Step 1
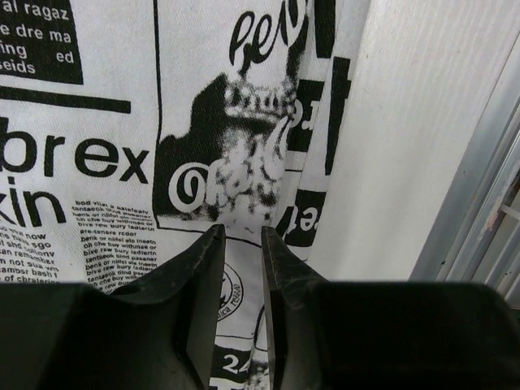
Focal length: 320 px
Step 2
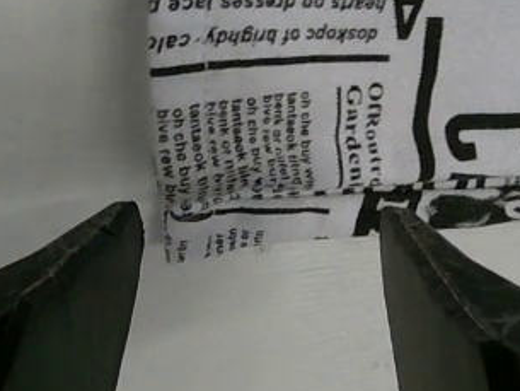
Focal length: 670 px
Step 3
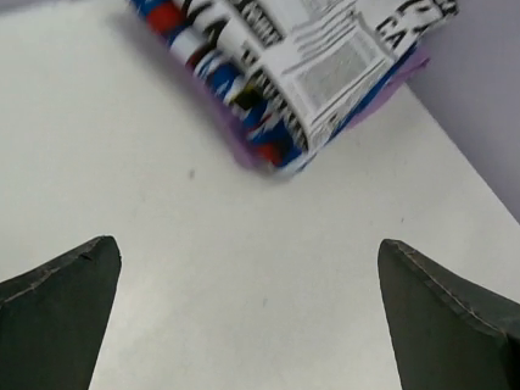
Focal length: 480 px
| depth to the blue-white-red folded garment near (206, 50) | 45.9 centimeters |
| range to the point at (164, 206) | 43.7 centimeters |
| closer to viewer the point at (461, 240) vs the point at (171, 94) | The point at (171, 94) |
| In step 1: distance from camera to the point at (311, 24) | 13.0 centimeters |
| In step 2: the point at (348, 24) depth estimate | 16.3 centimeters |
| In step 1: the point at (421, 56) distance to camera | 14.0 centimeters |
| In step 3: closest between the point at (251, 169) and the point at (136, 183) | The point at (136, 183) |
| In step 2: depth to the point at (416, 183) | 19.3 centimeters |
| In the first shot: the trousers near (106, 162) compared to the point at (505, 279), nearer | The trousers near (106, 162) |
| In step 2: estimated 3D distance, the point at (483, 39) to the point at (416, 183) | 4.5 centimeters |
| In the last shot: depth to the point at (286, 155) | 47.7 centimeters |
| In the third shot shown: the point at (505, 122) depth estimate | 68.2 centimeters |
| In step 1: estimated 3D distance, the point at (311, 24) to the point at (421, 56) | 5.2 centimeters |
